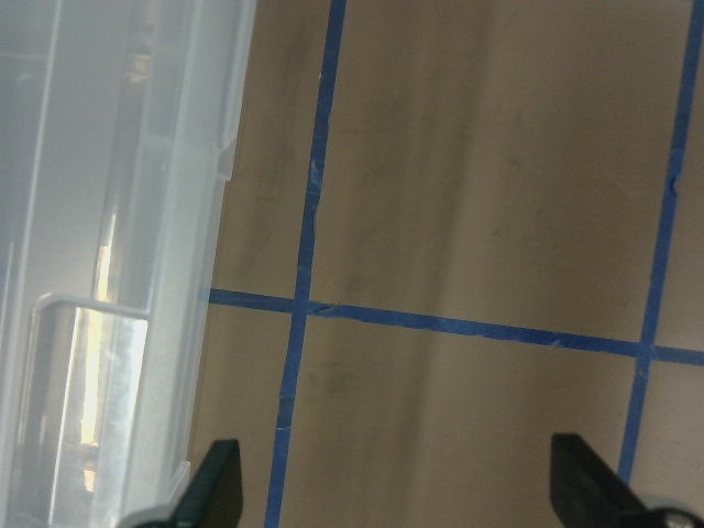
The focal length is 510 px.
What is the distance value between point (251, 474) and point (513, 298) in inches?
8.37

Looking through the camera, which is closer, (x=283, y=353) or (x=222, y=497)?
(x=222, y=497)

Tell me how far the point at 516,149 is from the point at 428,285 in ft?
0.348

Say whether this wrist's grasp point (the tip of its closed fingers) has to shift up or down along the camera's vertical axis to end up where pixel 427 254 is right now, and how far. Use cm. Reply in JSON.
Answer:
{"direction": "up", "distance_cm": 6.5}

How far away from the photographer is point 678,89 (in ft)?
1.088

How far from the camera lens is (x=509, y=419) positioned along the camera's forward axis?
0.345m

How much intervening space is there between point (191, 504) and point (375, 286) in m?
0.235

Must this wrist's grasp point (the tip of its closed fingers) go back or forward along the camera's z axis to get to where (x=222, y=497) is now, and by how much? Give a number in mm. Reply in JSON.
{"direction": "back", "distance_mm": 34}

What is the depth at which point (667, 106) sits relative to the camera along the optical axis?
1.091 ft

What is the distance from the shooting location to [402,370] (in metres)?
0.342

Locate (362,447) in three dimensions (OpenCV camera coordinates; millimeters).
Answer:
(6, 123, 345)

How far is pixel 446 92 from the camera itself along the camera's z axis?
0.331 metres

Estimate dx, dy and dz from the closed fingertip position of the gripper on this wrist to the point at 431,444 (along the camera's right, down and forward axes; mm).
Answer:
(41, 64, 185)

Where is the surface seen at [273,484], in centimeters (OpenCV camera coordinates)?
(-5.4, 14.9, 34.7)

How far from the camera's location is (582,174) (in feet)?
1.099

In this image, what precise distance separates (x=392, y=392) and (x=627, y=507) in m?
0.239

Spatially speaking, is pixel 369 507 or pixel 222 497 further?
pixel 369 507

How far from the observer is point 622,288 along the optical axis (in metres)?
0.340

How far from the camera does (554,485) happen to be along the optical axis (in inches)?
5.63

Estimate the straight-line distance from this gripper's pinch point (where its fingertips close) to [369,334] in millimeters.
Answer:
181

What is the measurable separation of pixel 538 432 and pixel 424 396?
8.2 centimetres

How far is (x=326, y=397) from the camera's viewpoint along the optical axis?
343 millimetres

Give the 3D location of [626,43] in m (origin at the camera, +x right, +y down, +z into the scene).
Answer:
(0.177, -0.144, 0.330)

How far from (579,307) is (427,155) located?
143mm
